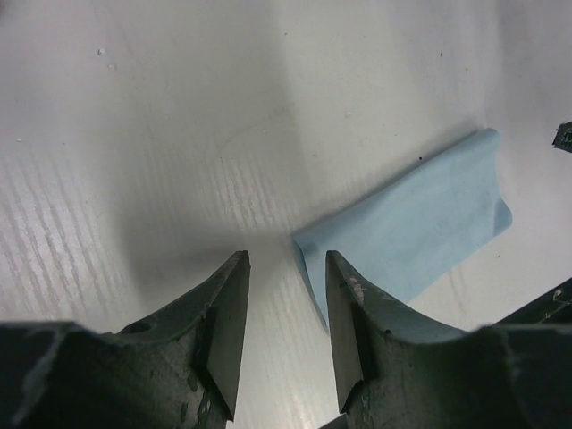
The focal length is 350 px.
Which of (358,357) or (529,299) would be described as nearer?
(358,357)

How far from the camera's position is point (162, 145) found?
0.443ft

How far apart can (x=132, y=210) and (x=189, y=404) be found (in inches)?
3.46

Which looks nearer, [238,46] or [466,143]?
[238,46]

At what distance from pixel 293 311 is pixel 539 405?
0.141 metres

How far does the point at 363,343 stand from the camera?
72 mm

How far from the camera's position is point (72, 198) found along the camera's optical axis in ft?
0.408

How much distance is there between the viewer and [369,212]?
0.175m

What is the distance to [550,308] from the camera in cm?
27.0

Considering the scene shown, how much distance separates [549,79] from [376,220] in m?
0.165

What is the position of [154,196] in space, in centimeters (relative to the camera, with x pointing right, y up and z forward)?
(-5.4, 0.7, 13.5)

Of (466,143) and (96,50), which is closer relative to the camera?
(96,50)

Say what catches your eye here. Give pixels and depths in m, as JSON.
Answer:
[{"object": "blue case", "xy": [420, 232], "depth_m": 0.192}]

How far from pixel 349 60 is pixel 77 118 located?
11.9 centimetres

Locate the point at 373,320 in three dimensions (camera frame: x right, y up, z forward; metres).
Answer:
(0.018, -0.023, 0.077)

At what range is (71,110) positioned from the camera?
122mm

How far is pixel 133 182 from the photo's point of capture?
132 millimetres

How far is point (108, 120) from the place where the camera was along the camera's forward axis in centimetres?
12.7
